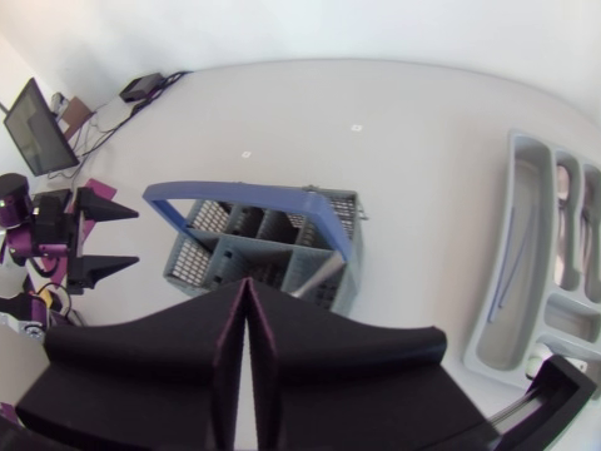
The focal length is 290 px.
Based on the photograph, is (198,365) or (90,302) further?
(90,302)

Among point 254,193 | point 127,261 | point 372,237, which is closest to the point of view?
point 254,193

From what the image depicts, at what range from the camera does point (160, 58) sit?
92.5cm

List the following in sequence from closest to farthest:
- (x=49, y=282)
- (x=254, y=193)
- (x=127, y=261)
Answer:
(x=254, y=193)
(x=127, y=261)
(x=49, y=282)

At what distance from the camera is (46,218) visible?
0.23 metres

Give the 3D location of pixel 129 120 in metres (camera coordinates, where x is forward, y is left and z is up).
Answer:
(0.916, 0.659, 0.413)

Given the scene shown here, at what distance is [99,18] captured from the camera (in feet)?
2.48

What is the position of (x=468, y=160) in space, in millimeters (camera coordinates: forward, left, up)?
(416, -292, 102)

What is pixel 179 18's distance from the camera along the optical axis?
0.70 m

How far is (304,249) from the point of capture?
29.8 cm

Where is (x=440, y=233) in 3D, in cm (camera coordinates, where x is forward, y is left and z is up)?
(37.8, -20.3, -1.4)

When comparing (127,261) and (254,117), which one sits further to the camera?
(254,117)

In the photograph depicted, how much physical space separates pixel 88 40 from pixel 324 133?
1.40 metres

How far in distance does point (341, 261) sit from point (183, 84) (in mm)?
956

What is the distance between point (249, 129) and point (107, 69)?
1.22m

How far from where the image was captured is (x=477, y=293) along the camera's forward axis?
0.32m

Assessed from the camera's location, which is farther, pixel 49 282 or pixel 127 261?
pixel 49 282

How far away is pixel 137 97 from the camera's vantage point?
97.4 centimetres

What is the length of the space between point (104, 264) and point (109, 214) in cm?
9.1

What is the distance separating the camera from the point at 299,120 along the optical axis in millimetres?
583

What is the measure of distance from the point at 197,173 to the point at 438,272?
0.52 meters

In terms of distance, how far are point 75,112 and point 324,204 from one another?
2.42 m

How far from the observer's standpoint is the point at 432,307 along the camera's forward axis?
33.2 centimetres
